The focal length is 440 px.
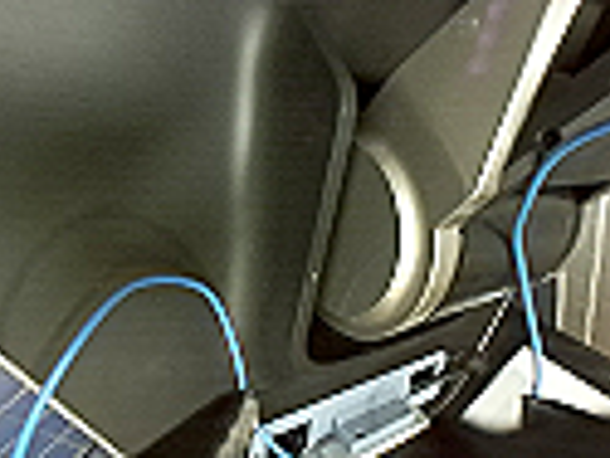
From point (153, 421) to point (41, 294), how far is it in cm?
10.7

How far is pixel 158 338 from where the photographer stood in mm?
241

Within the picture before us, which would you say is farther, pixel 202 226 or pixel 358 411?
pixel 358 411

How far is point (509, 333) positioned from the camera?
0.923 m

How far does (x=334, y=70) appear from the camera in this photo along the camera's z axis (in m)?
0.220

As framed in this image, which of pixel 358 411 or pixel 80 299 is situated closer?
pixel 80 299

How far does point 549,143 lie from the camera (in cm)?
18.6

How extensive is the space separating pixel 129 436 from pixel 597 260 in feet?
5.109

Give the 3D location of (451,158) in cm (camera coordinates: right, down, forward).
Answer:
(6.6, -3.2, 20.1)

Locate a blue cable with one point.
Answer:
[212, 299]

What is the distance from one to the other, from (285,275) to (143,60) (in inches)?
5.23

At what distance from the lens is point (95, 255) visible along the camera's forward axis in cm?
21.0

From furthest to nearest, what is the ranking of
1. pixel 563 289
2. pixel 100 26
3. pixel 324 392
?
pixel 563 289
pixel 324 392
pixel 100 26

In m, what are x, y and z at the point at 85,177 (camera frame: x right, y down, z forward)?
(-0.100, -0.023, 0.198)

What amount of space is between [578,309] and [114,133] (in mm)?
1847

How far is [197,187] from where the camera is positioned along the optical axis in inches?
9.09

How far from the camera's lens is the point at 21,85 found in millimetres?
174

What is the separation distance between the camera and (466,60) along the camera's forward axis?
19.5 cm
